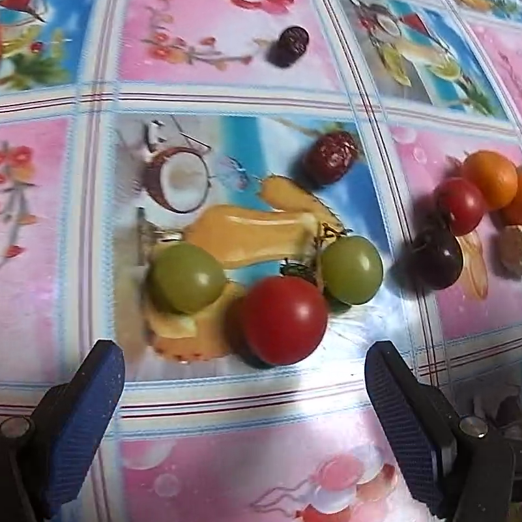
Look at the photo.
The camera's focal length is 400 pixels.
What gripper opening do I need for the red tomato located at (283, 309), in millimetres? Roughly 30 millimetres.
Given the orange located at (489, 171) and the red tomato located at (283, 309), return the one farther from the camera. The orange.
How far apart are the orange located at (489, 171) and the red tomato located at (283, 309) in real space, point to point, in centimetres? Roughly 13.8 centimetres.
